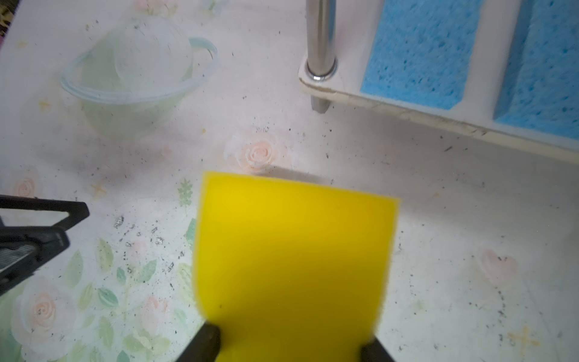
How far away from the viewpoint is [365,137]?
24.5 cm

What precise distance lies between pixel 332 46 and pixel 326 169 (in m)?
0.120

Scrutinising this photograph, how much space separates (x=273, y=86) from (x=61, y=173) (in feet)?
1.134

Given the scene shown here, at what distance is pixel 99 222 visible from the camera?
29.0cm

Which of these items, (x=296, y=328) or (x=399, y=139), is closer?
(x=296, y=328)

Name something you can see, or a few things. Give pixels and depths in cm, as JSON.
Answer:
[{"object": "thick bright yellow sponge block", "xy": [294, 250], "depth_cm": 6.9}]

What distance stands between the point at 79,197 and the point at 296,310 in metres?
0.385

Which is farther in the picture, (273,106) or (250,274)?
(273,106)

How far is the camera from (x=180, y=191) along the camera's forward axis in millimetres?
275

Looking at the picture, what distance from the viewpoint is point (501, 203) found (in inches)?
8.44

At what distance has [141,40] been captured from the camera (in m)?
0.319

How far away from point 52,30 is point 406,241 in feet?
2.079

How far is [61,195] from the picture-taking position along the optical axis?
1.004 ft

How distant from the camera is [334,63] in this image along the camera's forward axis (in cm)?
18.9

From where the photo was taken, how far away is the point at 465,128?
17.3cm

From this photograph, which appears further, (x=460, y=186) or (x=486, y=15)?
(x=460, y=186)

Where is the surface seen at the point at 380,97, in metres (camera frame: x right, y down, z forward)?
(0.086, -0.079, 0.182)

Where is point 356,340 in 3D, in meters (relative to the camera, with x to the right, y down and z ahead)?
(0.024, 0.046, 0.067)
